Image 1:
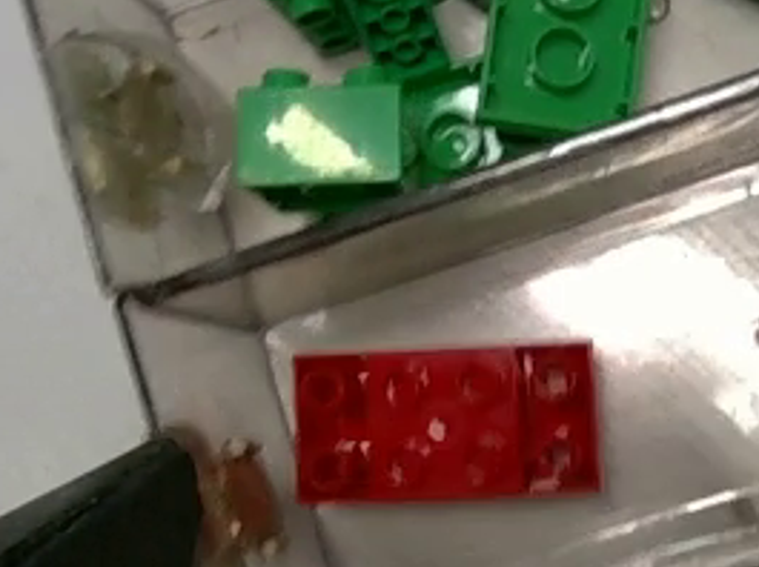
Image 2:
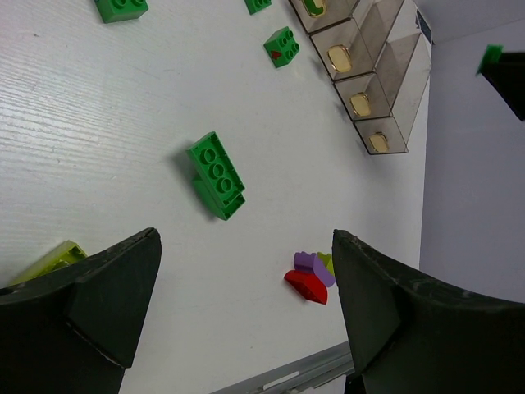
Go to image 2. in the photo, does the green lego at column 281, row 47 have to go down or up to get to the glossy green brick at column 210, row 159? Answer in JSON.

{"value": "down"}

